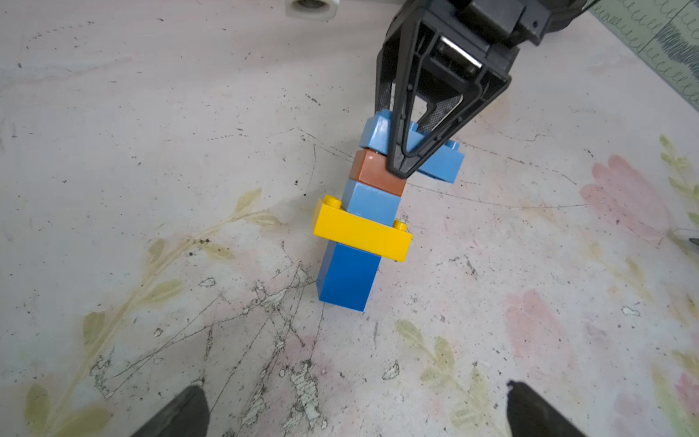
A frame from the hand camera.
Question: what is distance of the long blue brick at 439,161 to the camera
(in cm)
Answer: 19.9

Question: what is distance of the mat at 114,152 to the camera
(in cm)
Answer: 25.8

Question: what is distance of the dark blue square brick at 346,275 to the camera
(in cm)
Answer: 20.2

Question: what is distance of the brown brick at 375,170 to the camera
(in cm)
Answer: 19.1

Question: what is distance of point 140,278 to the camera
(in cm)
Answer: 21.8

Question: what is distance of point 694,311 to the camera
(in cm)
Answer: 28.1

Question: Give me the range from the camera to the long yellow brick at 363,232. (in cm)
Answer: 19.6

